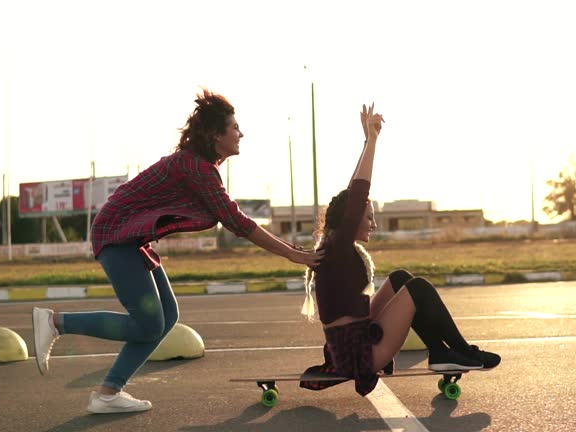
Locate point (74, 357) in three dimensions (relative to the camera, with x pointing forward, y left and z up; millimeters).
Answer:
(8301, 1940, -1286)

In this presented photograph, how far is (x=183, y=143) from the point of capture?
4.94 metres

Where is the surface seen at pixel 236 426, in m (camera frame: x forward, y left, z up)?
(4.84, 0.27, -1.12)

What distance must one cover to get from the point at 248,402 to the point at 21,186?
68.8 m

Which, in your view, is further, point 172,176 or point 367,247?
point 367,247

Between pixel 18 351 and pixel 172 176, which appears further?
pixel 18 351

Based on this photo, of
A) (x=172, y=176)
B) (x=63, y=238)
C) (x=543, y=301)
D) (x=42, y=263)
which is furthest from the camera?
(x=63, y=238)

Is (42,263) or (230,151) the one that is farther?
(42,263)

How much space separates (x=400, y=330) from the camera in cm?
501

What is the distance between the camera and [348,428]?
4683 mm

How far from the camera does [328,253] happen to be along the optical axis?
4.92 meters

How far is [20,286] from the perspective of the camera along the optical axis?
80.2 feet

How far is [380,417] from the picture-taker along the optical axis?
4.93m

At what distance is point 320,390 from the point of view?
5.81 metres

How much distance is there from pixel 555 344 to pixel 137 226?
4.60 m

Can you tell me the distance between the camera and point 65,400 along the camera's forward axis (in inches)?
232

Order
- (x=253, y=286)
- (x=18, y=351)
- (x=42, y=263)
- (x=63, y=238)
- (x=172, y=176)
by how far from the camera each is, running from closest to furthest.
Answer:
1. (x=172, y=176)
2. (x=18, y=351)
3. (x=253, y=286)
4. (x=42, y=263)
5. (x=63, y=238)

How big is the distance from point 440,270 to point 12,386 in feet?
60.8

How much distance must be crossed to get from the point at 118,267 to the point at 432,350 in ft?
5.93

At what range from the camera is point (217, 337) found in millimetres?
9780

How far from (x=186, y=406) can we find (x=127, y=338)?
68 cm

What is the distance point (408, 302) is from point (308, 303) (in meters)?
0.71

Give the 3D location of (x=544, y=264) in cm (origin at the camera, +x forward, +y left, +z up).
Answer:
(2671, -757, -143)
